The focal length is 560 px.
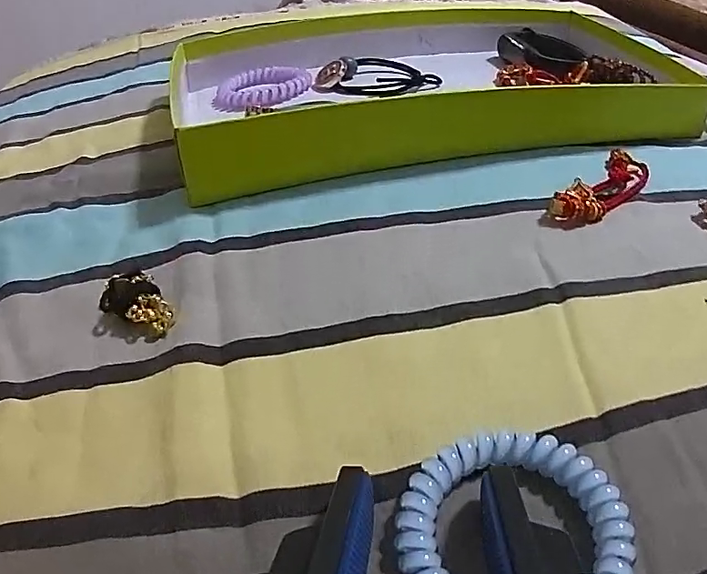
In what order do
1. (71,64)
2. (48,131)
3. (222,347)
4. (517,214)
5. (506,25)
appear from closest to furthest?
(222,347) → (517,214) → (48,131) → (506,25) → (71,64)

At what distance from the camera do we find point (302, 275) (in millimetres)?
188

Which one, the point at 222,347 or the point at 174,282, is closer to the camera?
the point at 222,347

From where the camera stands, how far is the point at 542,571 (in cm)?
7.7

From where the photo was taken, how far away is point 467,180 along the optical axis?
23.0 cm

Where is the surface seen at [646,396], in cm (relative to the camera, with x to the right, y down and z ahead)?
(8.2, 3.0, 14.0)

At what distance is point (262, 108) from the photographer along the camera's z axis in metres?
0.292

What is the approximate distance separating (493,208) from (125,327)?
0.143 meters

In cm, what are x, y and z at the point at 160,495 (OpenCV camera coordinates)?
(-5.0, 5.0, 12.7)

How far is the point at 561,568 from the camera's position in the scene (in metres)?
0.077

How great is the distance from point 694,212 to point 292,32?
10.04 inches

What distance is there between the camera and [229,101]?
29.5 cm

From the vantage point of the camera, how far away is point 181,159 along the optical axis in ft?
0.678

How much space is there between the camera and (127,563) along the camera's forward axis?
0.113 meters

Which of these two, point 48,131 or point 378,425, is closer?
point 378,425

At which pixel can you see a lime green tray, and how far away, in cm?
(439, 135), 23.1 cm

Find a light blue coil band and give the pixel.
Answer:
(598, 494)

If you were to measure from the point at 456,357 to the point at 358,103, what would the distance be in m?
0.110

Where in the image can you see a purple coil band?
[263,86]

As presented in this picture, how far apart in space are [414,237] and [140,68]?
29.7 cm

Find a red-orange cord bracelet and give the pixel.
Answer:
(598, 189)
